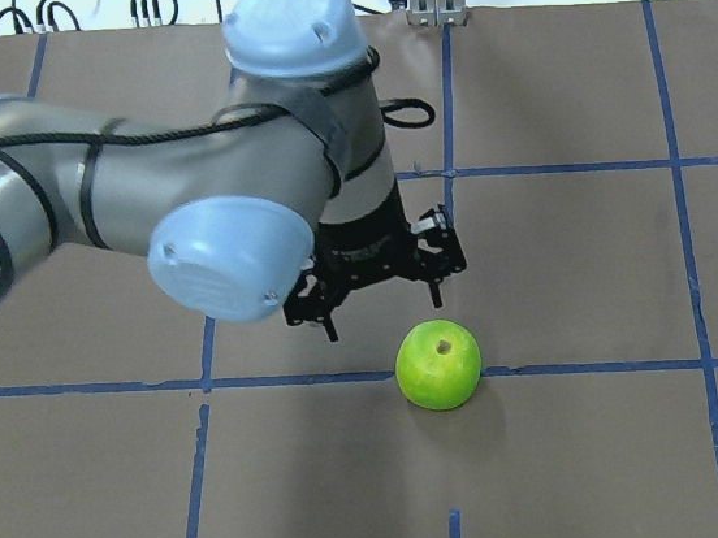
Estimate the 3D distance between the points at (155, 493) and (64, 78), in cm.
54.5
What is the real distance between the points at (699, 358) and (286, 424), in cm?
40.0
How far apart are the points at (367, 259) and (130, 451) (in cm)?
36.2
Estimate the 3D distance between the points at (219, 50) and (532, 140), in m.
0.397
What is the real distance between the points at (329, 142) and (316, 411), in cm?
40.7
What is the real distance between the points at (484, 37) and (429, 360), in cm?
45.3
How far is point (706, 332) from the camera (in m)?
0.886
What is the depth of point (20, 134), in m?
0.472
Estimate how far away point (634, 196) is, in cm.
95.3
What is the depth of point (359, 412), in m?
0.871
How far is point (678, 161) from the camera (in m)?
0.974
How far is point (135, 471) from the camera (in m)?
0.862
